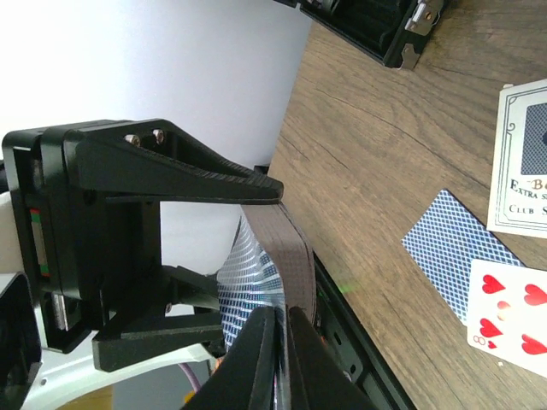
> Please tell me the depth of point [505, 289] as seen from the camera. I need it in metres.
0.215 m.
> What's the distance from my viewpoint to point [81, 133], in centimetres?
11.7 cm.
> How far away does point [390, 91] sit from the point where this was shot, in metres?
0.320 m.
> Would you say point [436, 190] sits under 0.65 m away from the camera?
Yes.
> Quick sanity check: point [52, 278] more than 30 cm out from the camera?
No.
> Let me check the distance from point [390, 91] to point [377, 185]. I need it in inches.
3.6 in.
